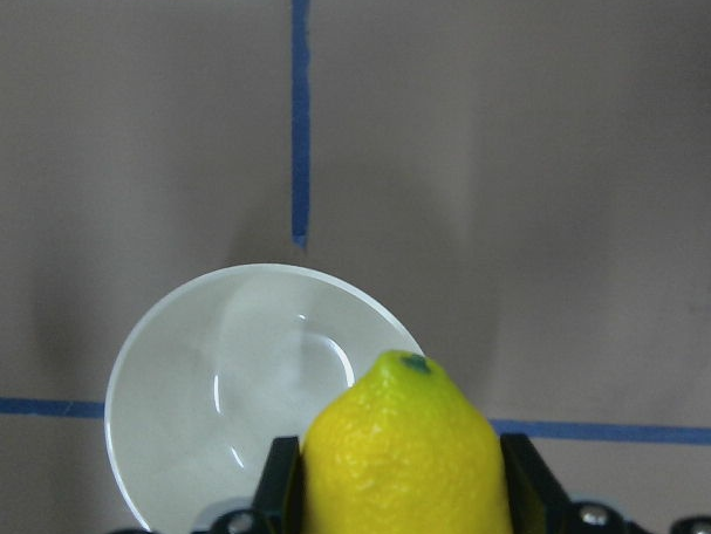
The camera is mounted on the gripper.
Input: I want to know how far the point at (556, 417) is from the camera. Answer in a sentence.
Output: The range from the camera to the point at (556, 417) is 30 centimeters.
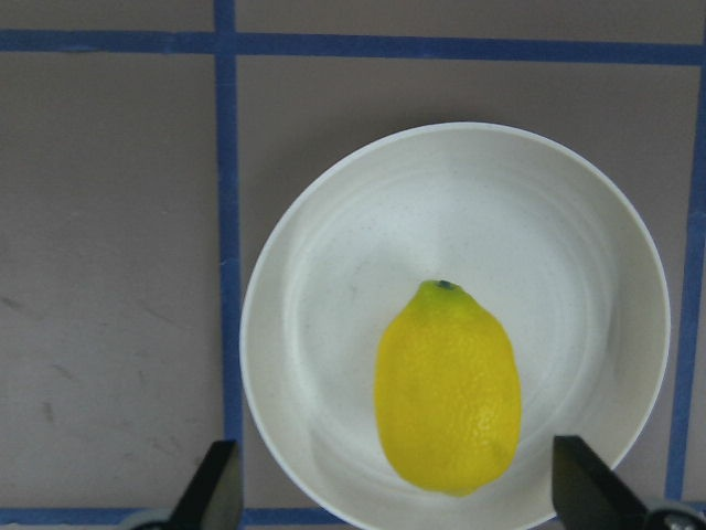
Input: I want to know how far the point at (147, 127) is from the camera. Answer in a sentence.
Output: The range from the camera to the point at (147, 127) is 24 centimeters.
